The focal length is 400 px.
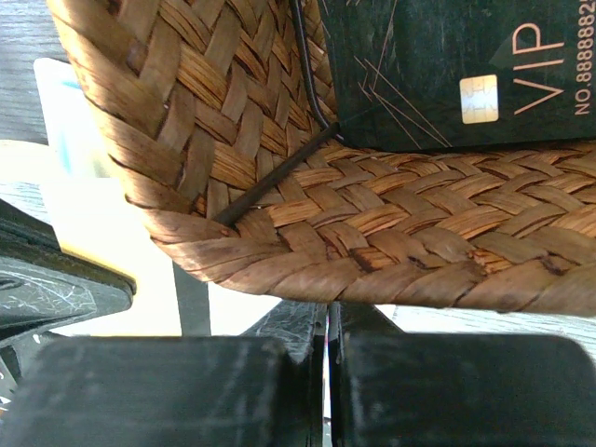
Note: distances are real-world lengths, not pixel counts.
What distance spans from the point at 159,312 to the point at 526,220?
140 millimetres

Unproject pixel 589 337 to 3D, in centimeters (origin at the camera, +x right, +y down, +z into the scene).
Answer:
(9.8, 3.9, 12.6)

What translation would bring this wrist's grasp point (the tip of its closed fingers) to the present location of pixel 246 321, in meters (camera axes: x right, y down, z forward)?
(-0.036, 0.029, 0.044)

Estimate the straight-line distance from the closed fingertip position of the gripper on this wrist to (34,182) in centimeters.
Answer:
15.6

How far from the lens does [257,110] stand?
9.3 cm

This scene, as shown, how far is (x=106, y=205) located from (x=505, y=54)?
0.126m

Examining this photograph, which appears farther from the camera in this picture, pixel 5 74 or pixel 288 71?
pixel 5 74

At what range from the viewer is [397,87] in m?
0.103

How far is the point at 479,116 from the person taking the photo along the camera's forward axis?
96mm

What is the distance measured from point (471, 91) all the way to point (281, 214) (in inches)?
2.20

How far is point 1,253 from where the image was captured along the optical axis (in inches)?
5.15

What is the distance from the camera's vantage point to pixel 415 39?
95 mm

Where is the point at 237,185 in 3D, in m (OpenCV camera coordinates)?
(-0.012, -0.008, 0.084)

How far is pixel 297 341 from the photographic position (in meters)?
0.076

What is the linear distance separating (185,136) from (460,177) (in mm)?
58

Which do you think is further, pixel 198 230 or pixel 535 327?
pixel 535 327

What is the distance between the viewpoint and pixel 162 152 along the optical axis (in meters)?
0.068

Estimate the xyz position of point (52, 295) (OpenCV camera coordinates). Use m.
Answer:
(-0.084, 0.025, 0.147)

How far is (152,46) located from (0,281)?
0.364 feet

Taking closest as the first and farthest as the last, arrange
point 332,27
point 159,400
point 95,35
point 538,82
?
1. point 159,400
2. point 95,35
3. point 538,82
4. point 332,27

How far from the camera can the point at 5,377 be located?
12.75 inches

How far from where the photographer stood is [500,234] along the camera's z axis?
0.061 m

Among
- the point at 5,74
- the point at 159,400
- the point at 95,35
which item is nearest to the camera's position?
the point at 159,400

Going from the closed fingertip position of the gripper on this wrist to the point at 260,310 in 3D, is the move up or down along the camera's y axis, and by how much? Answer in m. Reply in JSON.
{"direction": "down", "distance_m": 0.022}

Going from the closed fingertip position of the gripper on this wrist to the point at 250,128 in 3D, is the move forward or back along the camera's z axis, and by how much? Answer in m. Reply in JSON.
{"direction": "back", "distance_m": 0.059}

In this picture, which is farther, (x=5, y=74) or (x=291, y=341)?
(x=5, y=74)
